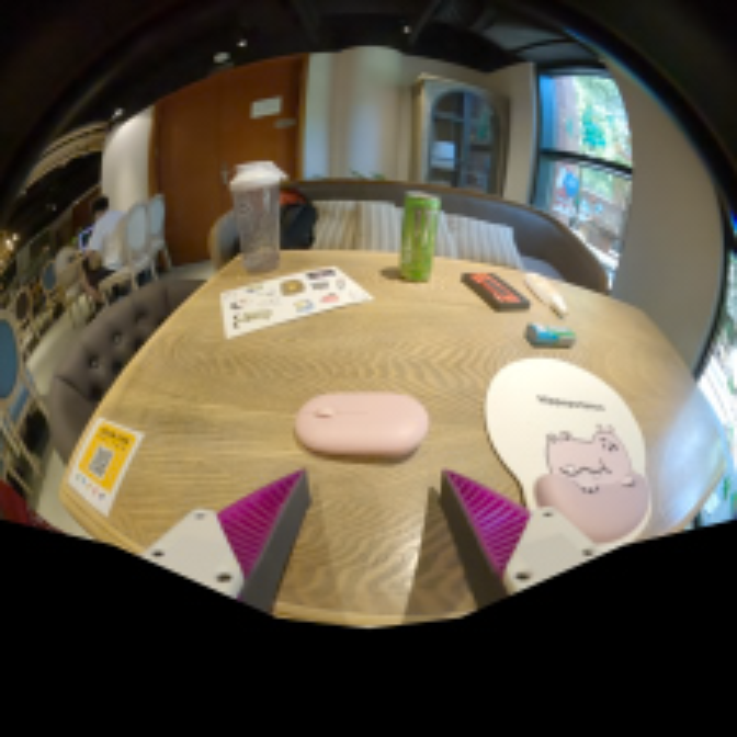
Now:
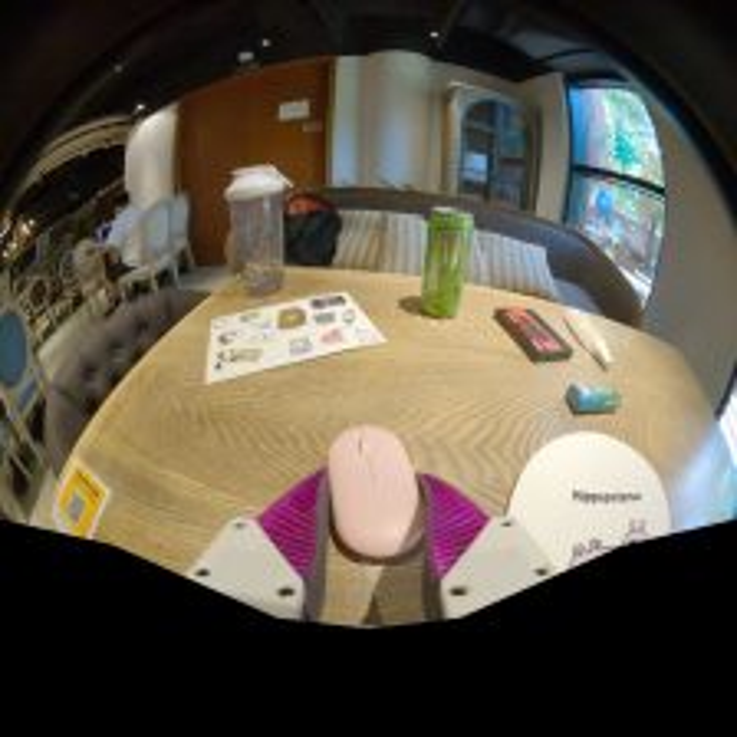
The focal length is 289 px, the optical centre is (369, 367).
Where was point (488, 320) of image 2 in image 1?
[456, 283]
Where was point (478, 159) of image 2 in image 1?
[446, 147]
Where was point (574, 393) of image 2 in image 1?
[530, 329]
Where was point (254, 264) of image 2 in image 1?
[256, 246]
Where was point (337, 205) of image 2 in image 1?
[312, 197]
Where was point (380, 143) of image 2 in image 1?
[350, 135]
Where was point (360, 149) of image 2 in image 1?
[330, 143]
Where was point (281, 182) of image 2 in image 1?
[277, 175]
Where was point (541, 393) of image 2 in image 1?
[503, 331]
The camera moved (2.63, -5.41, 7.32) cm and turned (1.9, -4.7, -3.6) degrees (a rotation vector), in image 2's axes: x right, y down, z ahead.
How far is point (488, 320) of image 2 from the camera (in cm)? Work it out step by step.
In image 1: (456, 283)
Lens distortion: too large to triangulate
Estimated depth ~ 39.7 cm
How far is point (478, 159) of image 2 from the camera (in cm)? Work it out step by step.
In image 1: (446, 147)
Lens distortion: too large to triangulate
Estimated depth ~ 184.6 cm
